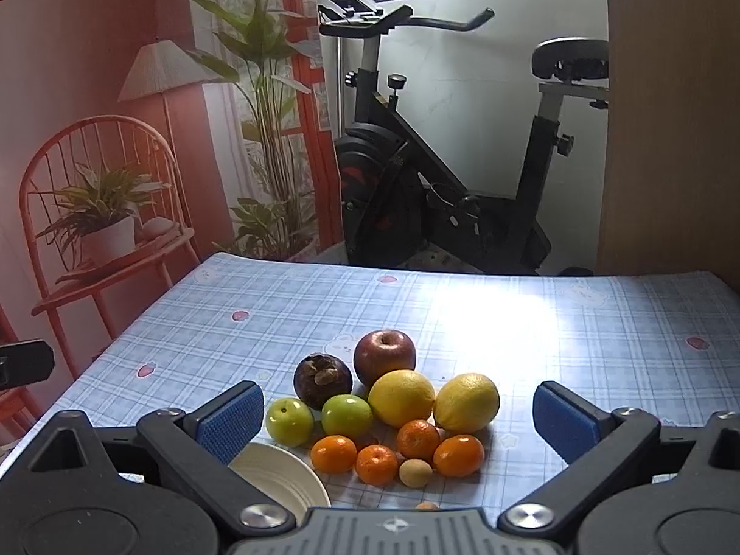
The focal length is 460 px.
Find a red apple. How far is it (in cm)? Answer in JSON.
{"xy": [380, 351], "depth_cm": 45.0}
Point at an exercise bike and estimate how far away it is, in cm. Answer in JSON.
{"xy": [404, 197], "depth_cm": 137.6}
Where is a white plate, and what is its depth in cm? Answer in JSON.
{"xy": [272, 469], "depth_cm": 37.3}
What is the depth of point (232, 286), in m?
0.703
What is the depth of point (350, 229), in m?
1.544
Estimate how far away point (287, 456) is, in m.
0.370
